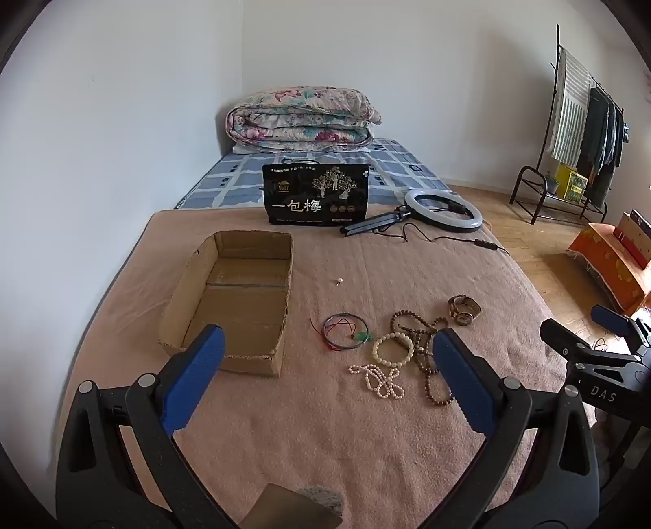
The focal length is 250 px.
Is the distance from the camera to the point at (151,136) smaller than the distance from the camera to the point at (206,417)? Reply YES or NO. NO
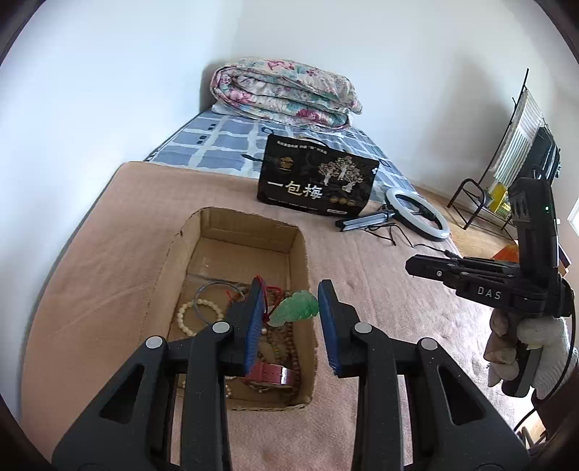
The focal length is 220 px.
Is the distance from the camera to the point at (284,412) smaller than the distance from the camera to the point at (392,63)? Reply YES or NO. YES
